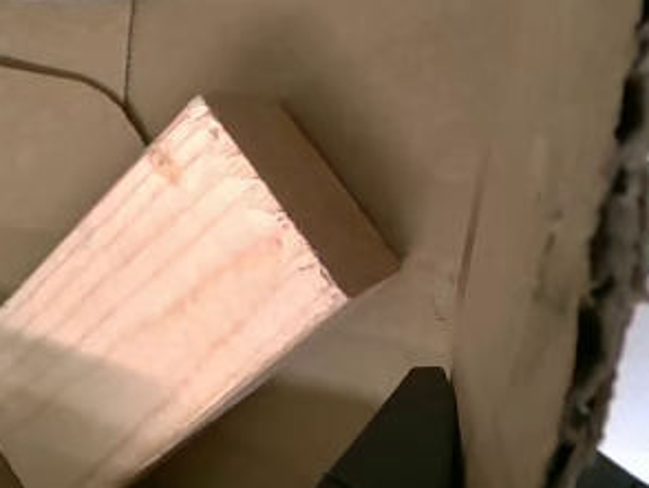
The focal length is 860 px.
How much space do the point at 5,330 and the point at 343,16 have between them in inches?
5.04

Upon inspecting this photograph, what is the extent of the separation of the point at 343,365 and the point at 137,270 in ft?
0.21

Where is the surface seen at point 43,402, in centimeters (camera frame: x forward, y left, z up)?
(24.7, 7.9, -4.5)

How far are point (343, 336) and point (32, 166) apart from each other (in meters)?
0.12

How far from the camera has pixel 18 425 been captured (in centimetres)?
25.3

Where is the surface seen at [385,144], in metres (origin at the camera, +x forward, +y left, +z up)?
(0.231, -0.016, 0.026)

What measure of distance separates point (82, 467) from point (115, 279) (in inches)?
2.30

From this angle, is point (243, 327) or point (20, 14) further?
point (20, 14)

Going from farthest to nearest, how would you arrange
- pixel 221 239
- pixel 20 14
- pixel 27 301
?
pixel 20 14 > pixel 27 301 > pixel 221 239

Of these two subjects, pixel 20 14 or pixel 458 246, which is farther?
pixel 20 14

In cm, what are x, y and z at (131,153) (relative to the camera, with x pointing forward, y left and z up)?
(26.3, 5.8, 2.7)

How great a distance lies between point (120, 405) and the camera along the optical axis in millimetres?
236

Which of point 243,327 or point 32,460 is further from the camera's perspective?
point 32,460

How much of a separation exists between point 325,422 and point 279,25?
11.4 cm

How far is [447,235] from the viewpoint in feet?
0.75

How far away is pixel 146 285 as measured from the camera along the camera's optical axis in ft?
0.73

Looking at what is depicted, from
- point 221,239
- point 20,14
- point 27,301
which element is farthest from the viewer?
point 20,14

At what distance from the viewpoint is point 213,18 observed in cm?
24.5

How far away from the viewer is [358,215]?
229 millimetres

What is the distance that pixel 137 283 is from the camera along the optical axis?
0.23 metres

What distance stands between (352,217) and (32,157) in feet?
0.38

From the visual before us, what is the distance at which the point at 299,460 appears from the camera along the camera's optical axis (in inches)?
10.26

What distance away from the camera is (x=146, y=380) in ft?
0.76
